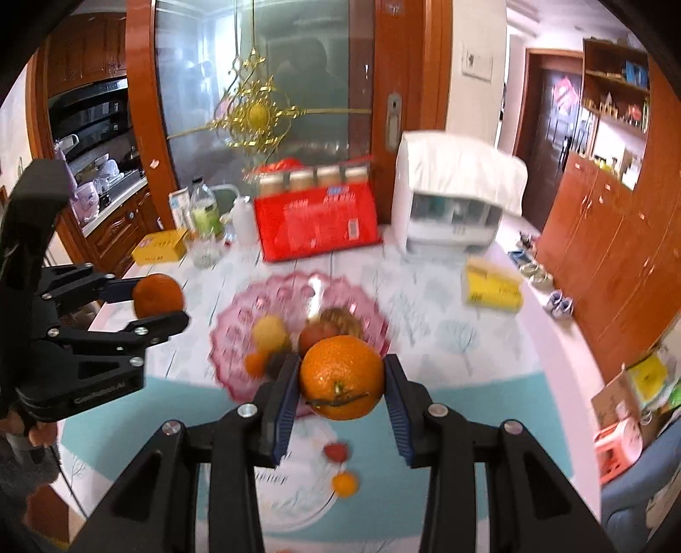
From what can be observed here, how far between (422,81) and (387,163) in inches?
9.78

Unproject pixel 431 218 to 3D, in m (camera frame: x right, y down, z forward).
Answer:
(0.195, -0.160, 0.522)

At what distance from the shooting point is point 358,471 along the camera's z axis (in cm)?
29.0

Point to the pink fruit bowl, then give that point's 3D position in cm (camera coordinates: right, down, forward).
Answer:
(238, 336), at (-17.0, 7.3, 40.5)

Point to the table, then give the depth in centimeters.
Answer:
(447,340), 44.3 centimeters

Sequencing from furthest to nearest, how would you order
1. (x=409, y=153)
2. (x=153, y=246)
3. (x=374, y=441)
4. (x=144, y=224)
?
(x=144, y=224) → (x=153, y=246) → (x=409, y=153) → (x=374, y=441)

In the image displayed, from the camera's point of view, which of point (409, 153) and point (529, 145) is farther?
point (529, 145)

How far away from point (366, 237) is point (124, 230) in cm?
155.5

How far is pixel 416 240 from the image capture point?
55.7cm

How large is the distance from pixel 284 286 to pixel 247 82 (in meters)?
0.543

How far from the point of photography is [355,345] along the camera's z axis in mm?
106

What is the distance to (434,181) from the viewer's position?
1.436ft

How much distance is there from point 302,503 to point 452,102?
84.2 cm

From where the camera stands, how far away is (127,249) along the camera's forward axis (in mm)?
1225

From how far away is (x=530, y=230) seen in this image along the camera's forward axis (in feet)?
7.239

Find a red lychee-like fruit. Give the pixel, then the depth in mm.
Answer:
(336, 451), 287 mm

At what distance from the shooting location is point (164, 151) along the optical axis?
1.822 ft

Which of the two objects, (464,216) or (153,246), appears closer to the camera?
(464,216)

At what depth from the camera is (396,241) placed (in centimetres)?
65.8

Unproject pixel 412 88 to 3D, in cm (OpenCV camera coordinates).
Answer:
(17.2, -49.4, 46.8)

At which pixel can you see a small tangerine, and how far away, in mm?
[345,484], 256 mm
